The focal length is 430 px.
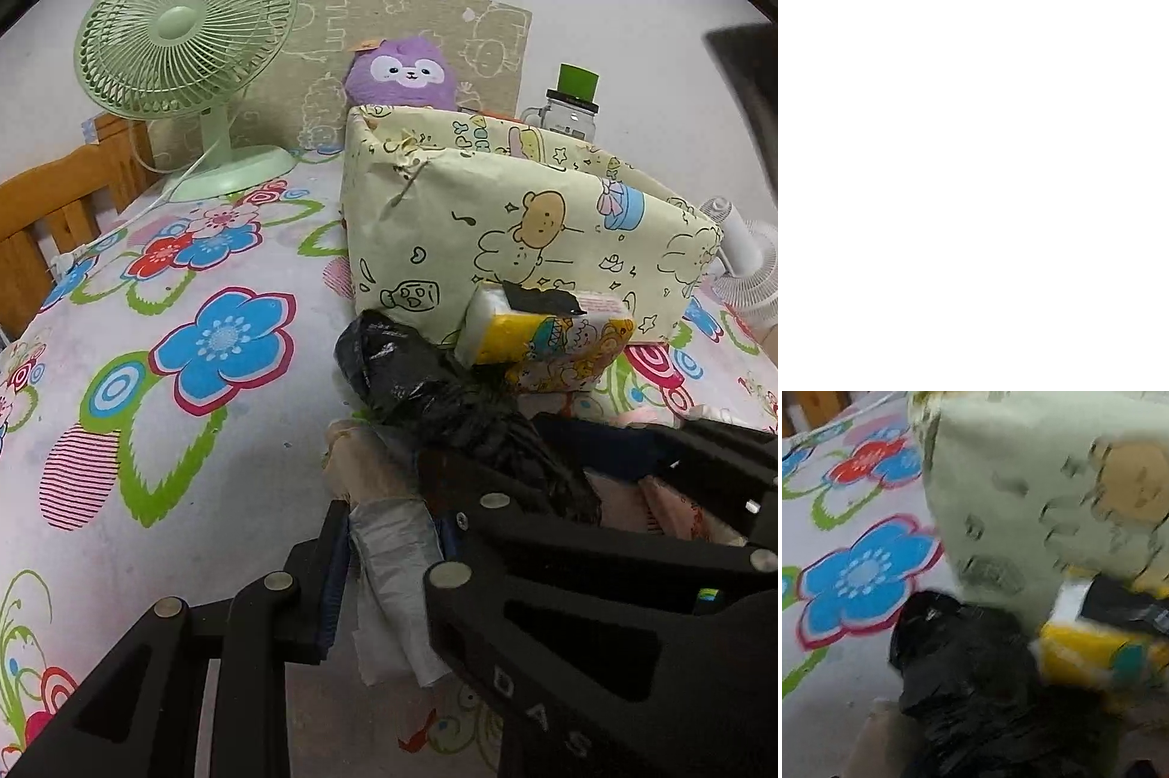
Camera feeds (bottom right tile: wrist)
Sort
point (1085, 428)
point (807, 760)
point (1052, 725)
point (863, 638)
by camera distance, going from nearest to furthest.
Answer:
1. point (1085, 428)
2. point (1052, 725)
3. point (807, 760)
4. point (863, 638)

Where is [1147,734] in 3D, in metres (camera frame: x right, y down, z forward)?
(0.056, 0.048, 0.125)

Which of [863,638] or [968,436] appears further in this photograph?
[863,638]

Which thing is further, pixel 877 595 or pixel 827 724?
pixel 877 595

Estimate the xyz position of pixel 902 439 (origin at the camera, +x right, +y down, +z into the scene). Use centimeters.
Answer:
(-6.3, -12.3, 34.5)

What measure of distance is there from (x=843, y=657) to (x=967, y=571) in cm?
7.7

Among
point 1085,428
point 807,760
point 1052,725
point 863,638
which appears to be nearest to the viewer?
point 1085,428

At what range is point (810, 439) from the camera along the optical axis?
41.6 cm

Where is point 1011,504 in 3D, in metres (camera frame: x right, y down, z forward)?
(0.009, -0.021, 0.109)

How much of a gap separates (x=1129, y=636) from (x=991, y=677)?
0.039m

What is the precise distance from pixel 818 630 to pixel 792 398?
2.215 ft

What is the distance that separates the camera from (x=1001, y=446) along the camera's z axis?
0.097m

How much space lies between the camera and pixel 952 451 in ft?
0.341

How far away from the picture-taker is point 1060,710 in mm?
112

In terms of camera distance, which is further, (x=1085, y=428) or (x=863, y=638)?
(x=863, y=638)

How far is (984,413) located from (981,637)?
6.2 cm

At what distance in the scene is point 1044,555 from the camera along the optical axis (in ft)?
0.389

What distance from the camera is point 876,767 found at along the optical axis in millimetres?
122

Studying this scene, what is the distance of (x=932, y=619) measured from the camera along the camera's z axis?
129mm

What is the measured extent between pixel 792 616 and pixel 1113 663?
171 millimetres

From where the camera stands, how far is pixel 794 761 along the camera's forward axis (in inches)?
5.87

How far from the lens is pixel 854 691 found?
167mm

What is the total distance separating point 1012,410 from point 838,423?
39.4 cm
